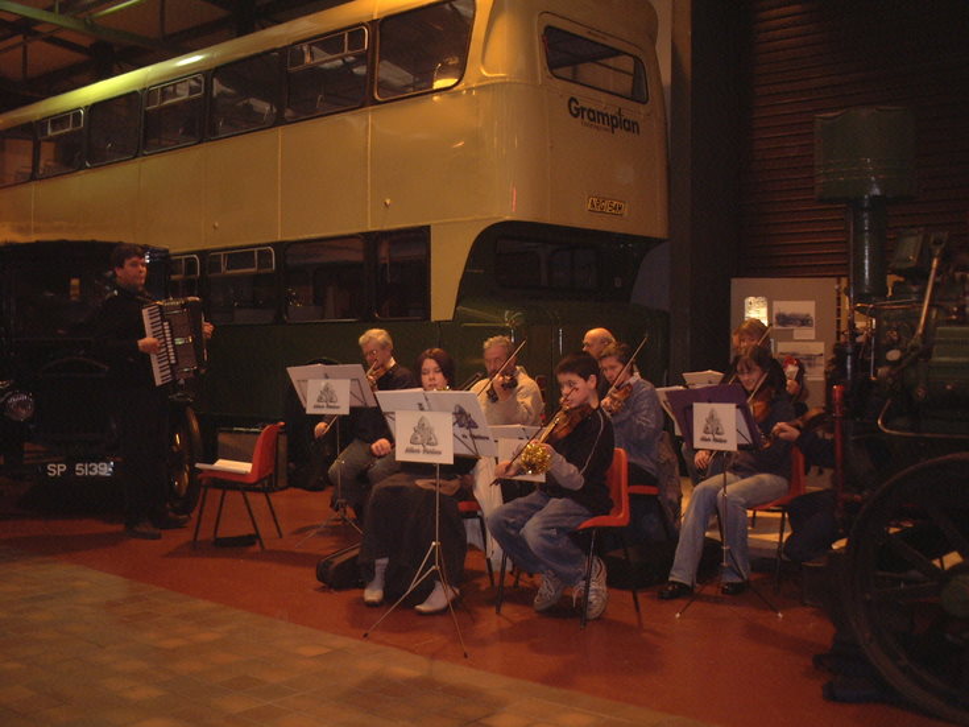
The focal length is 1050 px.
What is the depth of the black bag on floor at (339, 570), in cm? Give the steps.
Edge pixels: (315, 567), (363, 567)
True size ~ 29.3 cm
Size in the image = 363 - 315 = 48 px
Distance from the camera = focal length * true size / size in the image = 1050 * 29.3 / 48 = 640.9 cm
